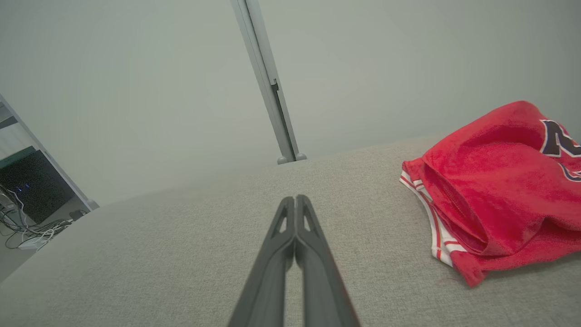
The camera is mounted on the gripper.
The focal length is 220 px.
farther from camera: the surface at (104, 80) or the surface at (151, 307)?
The surface at (104, 80)
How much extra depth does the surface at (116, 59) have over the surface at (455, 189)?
Roughly 50.1 centimeters
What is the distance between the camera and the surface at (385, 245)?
Roughly 24.4 centimeters
